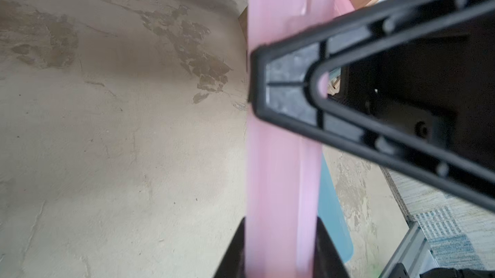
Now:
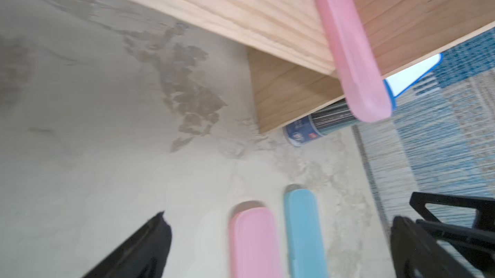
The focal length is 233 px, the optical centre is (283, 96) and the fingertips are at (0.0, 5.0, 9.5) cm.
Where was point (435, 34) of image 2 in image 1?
out of view
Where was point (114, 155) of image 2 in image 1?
[151, 103]
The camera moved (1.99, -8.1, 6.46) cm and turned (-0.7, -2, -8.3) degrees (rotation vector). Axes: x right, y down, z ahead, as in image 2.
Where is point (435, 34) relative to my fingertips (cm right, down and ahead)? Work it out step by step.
In image 1: out of view, so can't triangulate
Depth by eye ~ 25.1 cm
Right of the camera ~ 16.6 cm
Down from the camera ~ -6.2 cm
Offset = (right, down, depth) - fingertips = (16.6, -6.2, 25.1) - (0.0, 5.0, 9.5) = (16.6, -11.2, 15.6) cm
Would the fingertips close on that exact spot? no
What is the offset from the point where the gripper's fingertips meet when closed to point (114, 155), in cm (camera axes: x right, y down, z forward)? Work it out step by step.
In image 1: (151, 103)
Lens distortion: small
Corrected for the turn = (151, 103) rotated by (0.7, 2, 8.3) degrees = (162, 82)
Shift in y = 82 - 155 = -73 px
Pixels from centre = 82 - 96 = -14 px
Depth = (focal length * move down - pixels from centre * move ahead) / shift = (233 * (-8.1) - (-14) * 6.46) / (-73) = (-1887.3 - (-90.44)) / (-73) = -1796.86 / (-73) = 24.6 cm
Right of the camera ~ -17.8 cm
Down from the camera ~ 6.0 cm
Offset = (right, down, depth) - fingertips = (-17.8, 6.0, 24.6) - (0.0, 5.0, 9.5) = (-17.8, 1.0, 15.1) cm
Would the fingertips close on that exact spot? no
